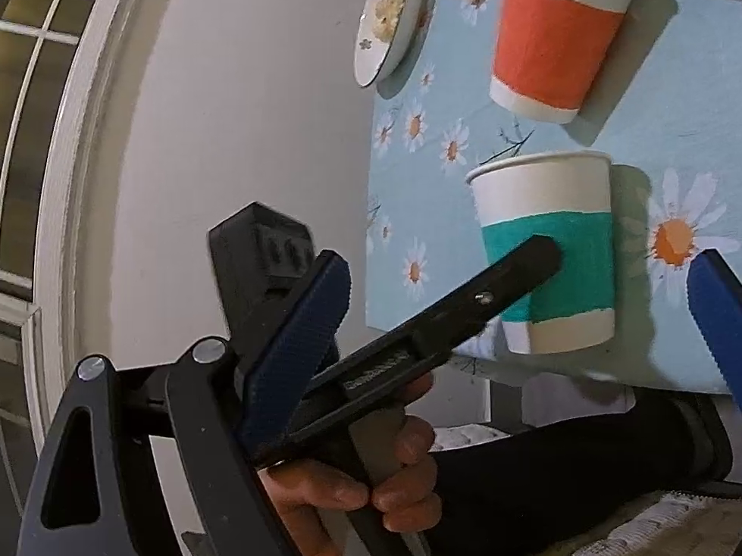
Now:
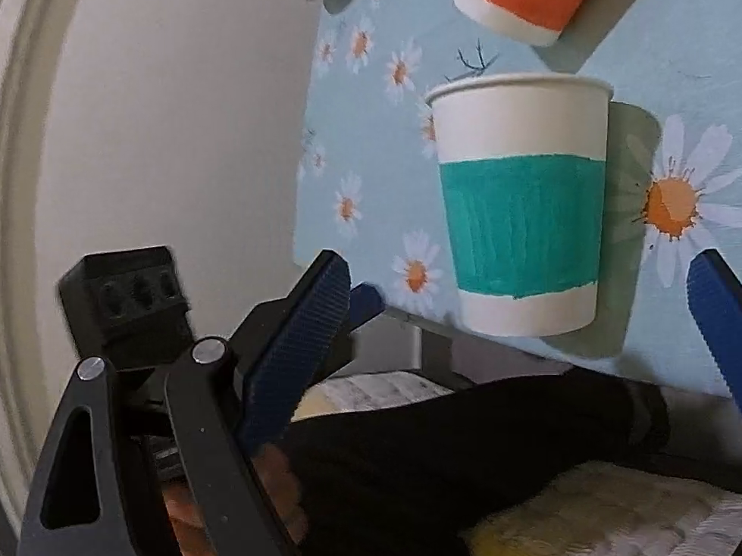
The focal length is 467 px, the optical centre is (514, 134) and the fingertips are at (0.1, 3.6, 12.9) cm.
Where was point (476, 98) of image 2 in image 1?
[502, 176]
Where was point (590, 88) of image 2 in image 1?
[592, 158]
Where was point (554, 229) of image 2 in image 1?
[573, 271]
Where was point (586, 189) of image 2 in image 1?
[596, 237]
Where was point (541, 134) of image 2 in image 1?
[556, 197]
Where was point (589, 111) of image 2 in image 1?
[592, 176]
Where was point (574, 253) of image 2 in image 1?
[592, 286]
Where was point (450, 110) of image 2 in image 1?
[485, 186]
